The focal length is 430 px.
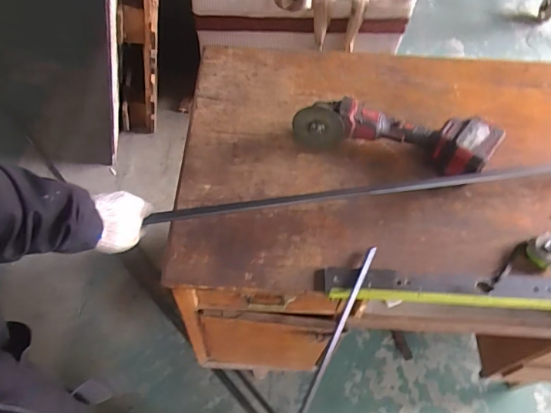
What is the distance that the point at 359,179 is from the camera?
0.885 metres

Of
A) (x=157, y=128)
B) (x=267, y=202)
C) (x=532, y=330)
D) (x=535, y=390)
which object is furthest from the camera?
(x=157, y=128)

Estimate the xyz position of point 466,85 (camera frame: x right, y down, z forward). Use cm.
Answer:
(43.8, -27.8, 102.5)

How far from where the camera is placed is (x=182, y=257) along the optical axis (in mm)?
750

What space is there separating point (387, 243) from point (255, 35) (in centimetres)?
125.0

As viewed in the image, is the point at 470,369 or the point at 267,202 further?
the point at 470,369

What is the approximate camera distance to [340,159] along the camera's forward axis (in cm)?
89.8

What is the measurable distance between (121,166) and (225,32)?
0.714 meters

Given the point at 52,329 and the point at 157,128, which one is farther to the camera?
the point at 157,128

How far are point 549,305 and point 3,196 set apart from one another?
829mm

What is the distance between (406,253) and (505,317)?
0.311 meters

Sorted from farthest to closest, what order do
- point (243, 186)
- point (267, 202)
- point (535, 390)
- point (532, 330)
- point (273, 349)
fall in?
point (535, 390), point (273, 349), point (532, 330), point (243, 186), point (267, 202)

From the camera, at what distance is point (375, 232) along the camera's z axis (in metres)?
0.806

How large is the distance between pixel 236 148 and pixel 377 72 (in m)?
0.387

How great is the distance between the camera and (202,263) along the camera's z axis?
748mm

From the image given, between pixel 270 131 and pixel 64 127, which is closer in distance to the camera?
pixel 270 131

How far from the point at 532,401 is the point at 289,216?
1.133 meters

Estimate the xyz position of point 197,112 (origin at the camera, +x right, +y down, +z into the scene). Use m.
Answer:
(-0.171, -0.205, 0.952)

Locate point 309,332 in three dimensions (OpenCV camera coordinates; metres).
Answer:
(0.071, 0.270, 0.922)

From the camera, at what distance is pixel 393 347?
1.440 metres

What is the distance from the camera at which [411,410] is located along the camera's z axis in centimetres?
134.1

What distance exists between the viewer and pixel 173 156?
6.197ft

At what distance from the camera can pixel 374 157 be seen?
35.46 inches
